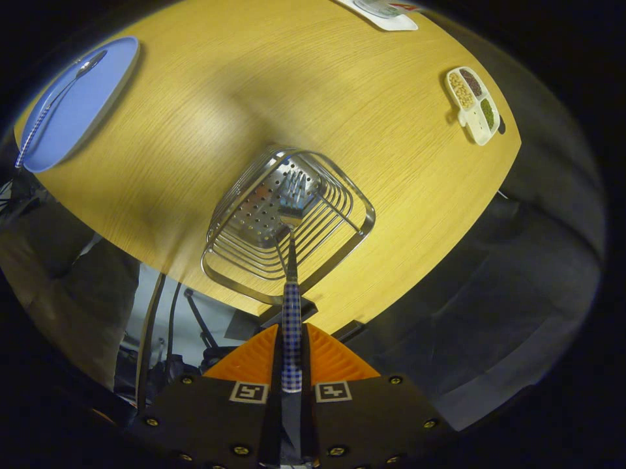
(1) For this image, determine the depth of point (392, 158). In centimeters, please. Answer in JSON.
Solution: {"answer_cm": 22.2}
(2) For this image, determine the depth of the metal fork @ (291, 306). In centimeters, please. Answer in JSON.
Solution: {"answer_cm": 12.9}
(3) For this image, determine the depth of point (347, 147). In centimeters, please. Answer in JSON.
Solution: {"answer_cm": 20.2}
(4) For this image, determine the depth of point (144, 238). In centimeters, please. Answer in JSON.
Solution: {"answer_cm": 17.6}
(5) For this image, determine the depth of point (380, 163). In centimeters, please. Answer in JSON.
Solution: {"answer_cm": 22.0}
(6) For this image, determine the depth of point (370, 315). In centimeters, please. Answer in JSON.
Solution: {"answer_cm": 38.1}
